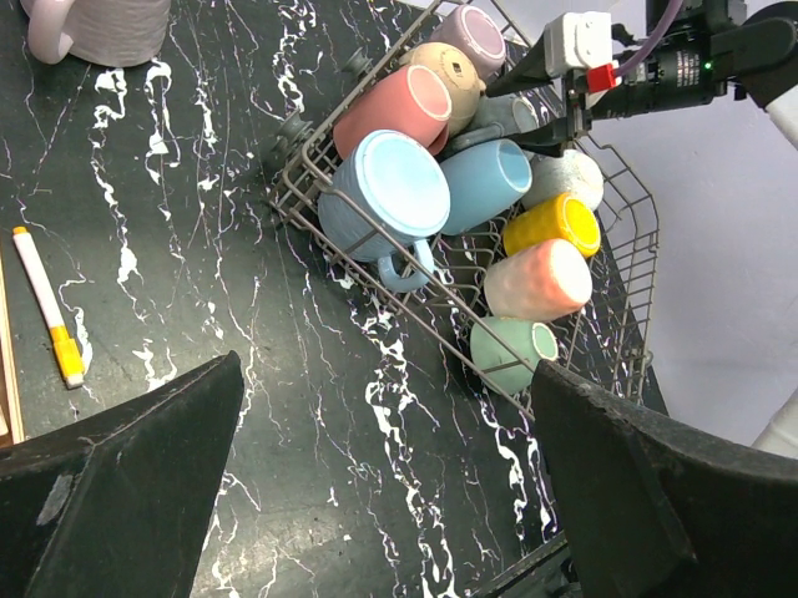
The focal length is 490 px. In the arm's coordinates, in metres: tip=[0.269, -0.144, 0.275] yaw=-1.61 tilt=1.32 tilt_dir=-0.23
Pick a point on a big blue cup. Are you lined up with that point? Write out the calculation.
Big blue cup: pixel (489, 175)
Going straight down, the gripper lands at: (168, 437)
Error right in the picture: about 0.234 m
Error up in the picture: about 0.262 m
Picture right, in the arm's axes = (cos(yaw), sin(yaw)) = (cos(-1.61), sin(-1.61)) = (-0.039, -0.999)
Picture up, in the arm's axes = (-sin(yaw), cos(yaw)) = (0.999, -0.039)
Move = error right * picture right + error up * picture up = 0.234 * (-0.039, -0.999) + 0.262 * (0.999, -0.039) = (0.253, -0.244) m
New position = tip + move = (0.269, -0.144) + (0.253, -0.244) = (0.522, -0.388) m
Length of the move = sqrt(0.253^2 + (-0.244)^2) = 0.351 m
Lined up (within 0.02 m)? 0.351 >= 0.02, so no
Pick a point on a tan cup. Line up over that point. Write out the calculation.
Tan cup: pixel (444, 59)
Going straight down, the gripper lands at: (168, 437)
Error right in the picture: about 0.179 m
Error up in the picture: about 0.382 m
Picture right, in the arm's axes = (cos(yaw), sin(yaw)) = (cos(-1.61), sin(-1.61)) = (-0.039, -0.999)
Picture up, in the arm's axes = (-sin(yaw), cos(yaw)) = (0.999, -0.039)
Move = error right * picture right + error up * picture up = 0.179 * (-0.039, -0.999) + 0.382 * (0.999, -0.039) = (0.375, -0.194) m
New position = tip + move = (0.269, -0.144) + (0.375, -0.194) = (0.644, -0.338) m
Length of the move = sqrt(0.375^2 + (-0.194)^2) = 0.422 m
Lined up already (within 0.02 m)? 0.422 >= 0.02, so no
